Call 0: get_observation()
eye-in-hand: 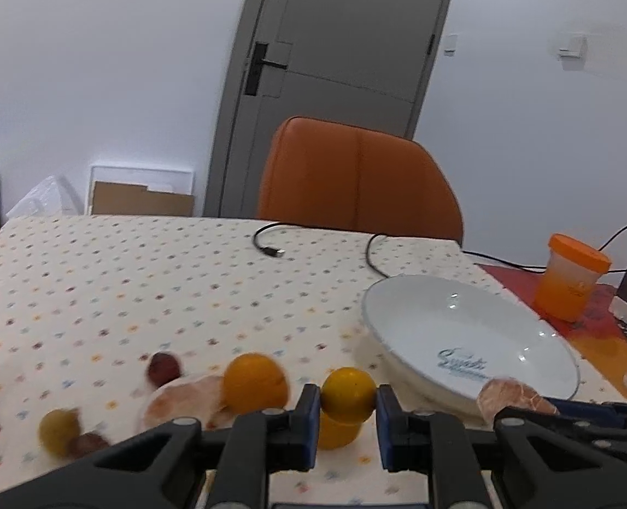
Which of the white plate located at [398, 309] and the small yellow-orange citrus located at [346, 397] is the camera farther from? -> the white plate
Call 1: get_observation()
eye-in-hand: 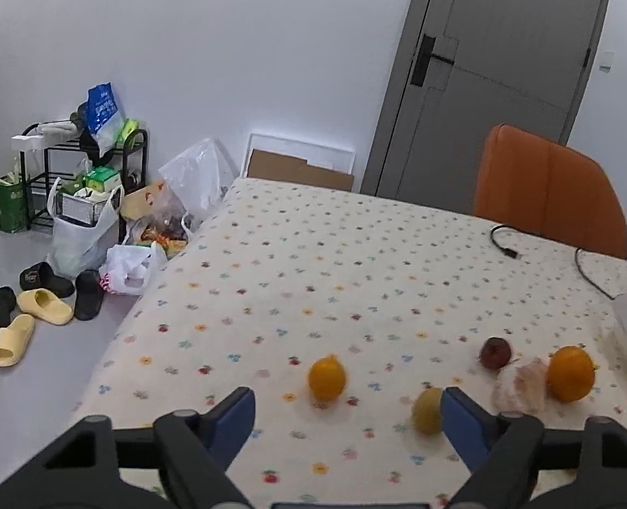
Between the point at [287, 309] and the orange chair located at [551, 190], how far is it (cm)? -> 72.4 cm
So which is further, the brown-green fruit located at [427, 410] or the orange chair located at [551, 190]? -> the orange chair
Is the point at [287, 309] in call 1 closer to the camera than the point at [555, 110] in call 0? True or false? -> true
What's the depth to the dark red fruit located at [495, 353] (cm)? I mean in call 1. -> 27.3 cm
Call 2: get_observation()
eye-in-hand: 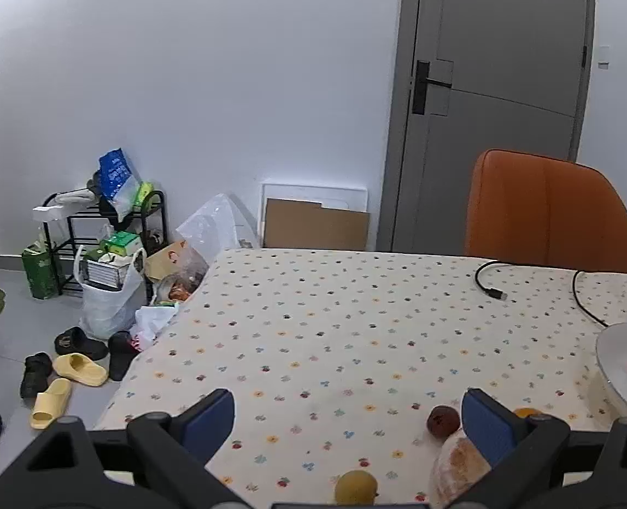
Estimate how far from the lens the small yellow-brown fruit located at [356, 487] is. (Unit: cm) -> 20.9 cm
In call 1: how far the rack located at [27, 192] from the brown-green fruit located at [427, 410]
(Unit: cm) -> 213.5 cm
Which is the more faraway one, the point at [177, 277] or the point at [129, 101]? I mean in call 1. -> the point at [129, 101]
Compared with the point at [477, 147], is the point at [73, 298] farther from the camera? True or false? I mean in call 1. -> false
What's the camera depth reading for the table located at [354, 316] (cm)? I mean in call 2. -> 42.7 cm
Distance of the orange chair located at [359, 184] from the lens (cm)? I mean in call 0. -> 82.1 cm
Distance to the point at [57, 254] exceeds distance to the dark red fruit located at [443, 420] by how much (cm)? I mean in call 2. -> 160.1 cm
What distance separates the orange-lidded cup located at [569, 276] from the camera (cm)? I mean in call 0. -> 48.9 cm
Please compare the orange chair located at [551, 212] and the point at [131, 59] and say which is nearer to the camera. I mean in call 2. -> the orange chair located at [551, 212]
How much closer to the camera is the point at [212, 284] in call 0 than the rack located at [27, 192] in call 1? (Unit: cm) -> 126.9 cm
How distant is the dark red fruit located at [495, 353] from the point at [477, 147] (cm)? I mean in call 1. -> 163.7 cm
